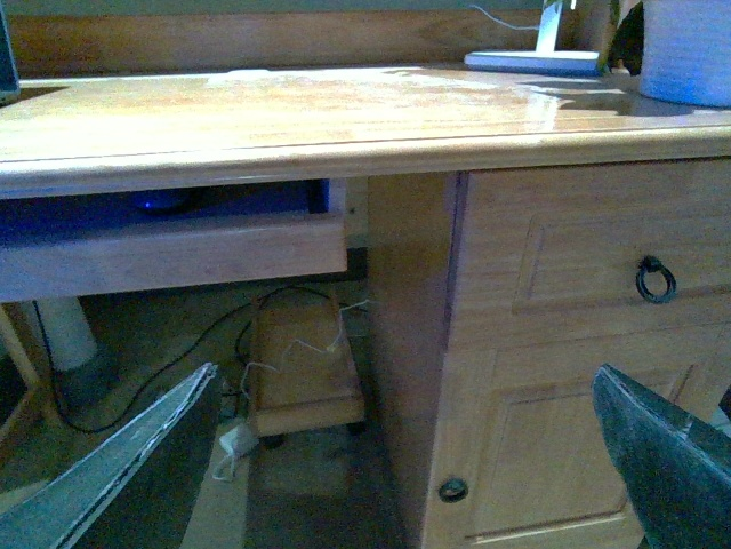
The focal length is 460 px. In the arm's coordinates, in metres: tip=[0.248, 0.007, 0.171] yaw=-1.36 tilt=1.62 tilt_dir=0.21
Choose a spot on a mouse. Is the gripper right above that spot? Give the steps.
Mouse: at (161, 203)
Spot straight below the gripper: (401, 426)
Gap right in the image ≈ -0.164 m
Gap up in the image ≈ 0.252 m
Image right, in the arm's axes = (cos(yaw), sin(yaw)) = (cos(-1.36), sin(-1.36)) = (0.209, -0.978)
Image up, in the arm's axes = (-sin(yaw), cos(yaw)) = (0.978, 0.209)
Move = gap right × image right + gap up × image up = -0.164 × (0.209, -0.978) + 0.252 × (0.978, 0.209) = (0.212, 0.213) m
Goal = tip + move = (0.248, 0.007) + (0.212, 0.213) = (0.460, 0.220) m
Distance to move = √(0.212² + 0.213²) = 0.301 m
Lined up (within 0.02 m)? 0.301 ≥ 0.02, so no
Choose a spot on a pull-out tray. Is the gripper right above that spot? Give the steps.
Pull-out tray: at (173, 256)
Spot straight below the gripper: (401, 426)
Gap right in the image ≈ -0.156 m
Gap up in the image ≈ 0.232 m
Image right, in the arm's axes = (cos(yaw), sin(yaw)) = (cos(-1.36), sin(-1.36)) = (0.209, -0.978)
Image up, in the arm's axes = (-sin(yaw), cos(yaw)) = (0.978, 0.209)
Move = gap right × image right + gap up × image up = -0.156 × (0.209, -0.978) + 0.232 × (0.978, 0.209) = (0.194, 0.201) m
Goal = tip + move = (0.248, 0.007) + (0.194, 0.201) = (0.442, 0.208) m
Distance to move = √(0.194² + 0.201²) = 0.279 m
Lined up (within 0.02 m)? 0.279 ≥ 0.02, so no
